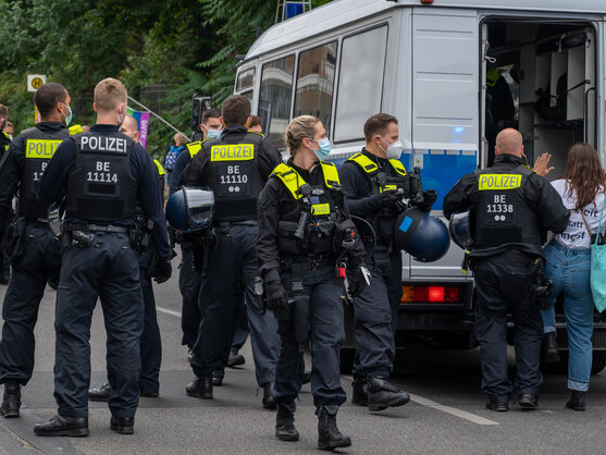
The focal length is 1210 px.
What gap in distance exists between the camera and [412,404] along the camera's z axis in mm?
8056

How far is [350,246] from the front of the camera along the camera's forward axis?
6670mm

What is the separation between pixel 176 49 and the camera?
27.0 m

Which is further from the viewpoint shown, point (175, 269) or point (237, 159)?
point (175, 269)

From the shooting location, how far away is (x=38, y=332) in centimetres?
1102

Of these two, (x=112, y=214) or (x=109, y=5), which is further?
(x=109, y=5)

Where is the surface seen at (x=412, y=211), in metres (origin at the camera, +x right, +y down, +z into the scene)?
(0.70, -0.10, 7.72)

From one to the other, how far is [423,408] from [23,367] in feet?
8.40

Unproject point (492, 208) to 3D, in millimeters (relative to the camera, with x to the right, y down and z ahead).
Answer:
(1238, -124, 7923)

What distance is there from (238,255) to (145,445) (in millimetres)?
1628

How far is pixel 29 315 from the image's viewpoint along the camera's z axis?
7324 mm

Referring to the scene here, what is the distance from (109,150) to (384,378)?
230cm

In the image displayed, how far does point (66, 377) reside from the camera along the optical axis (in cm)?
668

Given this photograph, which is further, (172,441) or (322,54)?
(322,54)

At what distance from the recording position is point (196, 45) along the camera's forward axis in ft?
86.9

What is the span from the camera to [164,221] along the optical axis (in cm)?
707

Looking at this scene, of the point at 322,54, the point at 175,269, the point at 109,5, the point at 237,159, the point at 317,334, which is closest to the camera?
the point at 317,334

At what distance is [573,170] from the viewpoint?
8008 millimetres

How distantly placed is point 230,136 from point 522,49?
3803mm

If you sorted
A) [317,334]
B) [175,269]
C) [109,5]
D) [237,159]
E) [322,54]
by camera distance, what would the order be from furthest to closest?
[109,5]
[175,269]
[322,54]
[237,159]
[317,334]

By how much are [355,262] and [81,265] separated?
1.53 metres

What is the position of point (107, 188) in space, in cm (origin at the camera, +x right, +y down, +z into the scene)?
(-108, -21, 670)

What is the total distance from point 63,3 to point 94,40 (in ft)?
4.88
